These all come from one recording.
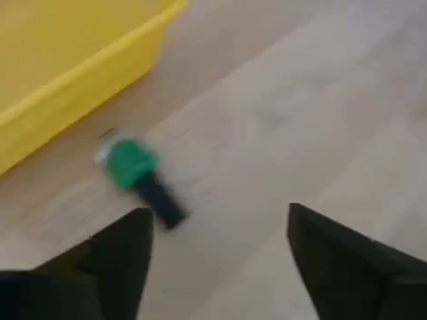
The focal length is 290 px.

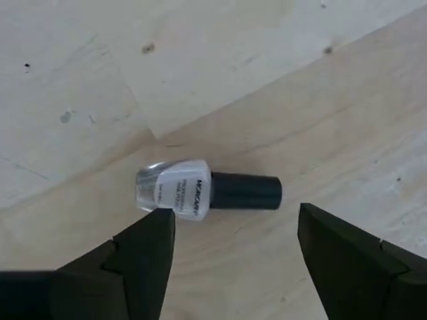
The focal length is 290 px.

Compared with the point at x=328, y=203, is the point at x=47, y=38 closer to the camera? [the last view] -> Yes
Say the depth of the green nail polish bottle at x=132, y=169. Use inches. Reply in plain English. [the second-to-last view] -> From where the picture was taken, the green nail polish bottle at x=132, y=169 is about 5.8 inches away.
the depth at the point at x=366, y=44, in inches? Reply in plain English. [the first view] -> The picture puts the point at x=366, y=44 at a depth of 9.0 inches.
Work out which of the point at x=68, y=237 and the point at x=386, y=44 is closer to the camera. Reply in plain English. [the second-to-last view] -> In the comparison between the point at x=68, y=237 and the point at x=386, y=44, the closer to the camera is the point at x=68, y=237.
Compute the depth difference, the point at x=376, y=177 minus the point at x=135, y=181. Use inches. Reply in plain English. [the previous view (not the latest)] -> Behind the point at x=135, y=181, at a greater camera distance, sits the point at x=376, y=177, by 1.8 inches.
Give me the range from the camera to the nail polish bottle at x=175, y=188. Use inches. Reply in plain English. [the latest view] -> The distance between the lens and the nail polish bottle at x=175, y=188 is 4.7 inches.
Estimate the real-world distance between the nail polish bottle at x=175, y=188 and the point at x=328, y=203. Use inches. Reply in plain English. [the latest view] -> The estimated distance from the point at x=328, y=203 to the nail polish bottle at x=175, y=188 is 3.1 inches.
